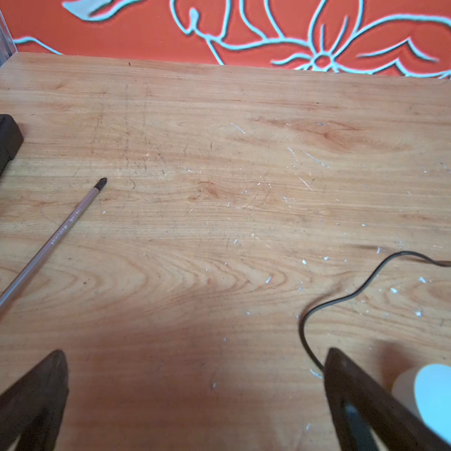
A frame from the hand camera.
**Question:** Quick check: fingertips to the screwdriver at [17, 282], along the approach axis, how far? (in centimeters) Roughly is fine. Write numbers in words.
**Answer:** Seven centimetres.

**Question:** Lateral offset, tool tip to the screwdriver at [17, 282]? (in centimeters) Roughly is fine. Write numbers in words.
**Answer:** Left twelve centimetres.

